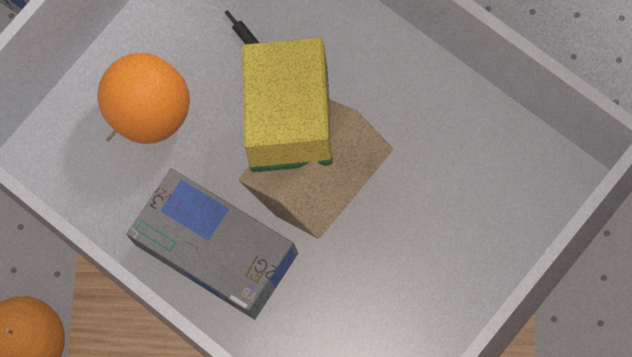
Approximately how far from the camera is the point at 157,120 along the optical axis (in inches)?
49.88

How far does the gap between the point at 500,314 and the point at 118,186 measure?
32.8cm

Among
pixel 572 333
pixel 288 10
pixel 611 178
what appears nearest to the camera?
pixel 611 178

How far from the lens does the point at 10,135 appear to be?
52.36 inches

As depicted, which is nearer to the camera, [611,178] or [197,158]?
[611,178]

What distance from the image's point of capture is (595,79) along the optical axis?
130.5 cm

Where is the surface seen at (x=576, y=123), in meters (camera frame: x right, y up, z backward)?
(0.185, 0.039, -1.244)

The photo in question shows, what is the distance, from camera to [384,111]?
4.298 ft

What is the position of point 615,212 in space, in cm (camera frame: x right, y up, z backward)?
(21.8, -2.5, -127.7)

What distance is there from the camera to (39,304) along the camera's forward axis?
1.25 meters

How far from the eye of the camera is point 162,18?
1.35 meters

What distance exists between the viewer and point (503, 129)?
129.8cm

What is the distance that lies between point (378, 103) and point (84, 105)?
0.22 m

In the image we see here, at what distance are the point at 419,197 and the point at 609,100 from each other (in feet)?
0.59

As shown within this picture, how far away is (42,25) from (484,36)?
0.31 m

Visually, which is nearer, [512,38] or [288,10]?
[512,38]

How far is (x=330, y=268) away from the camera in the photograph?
50.47 inches
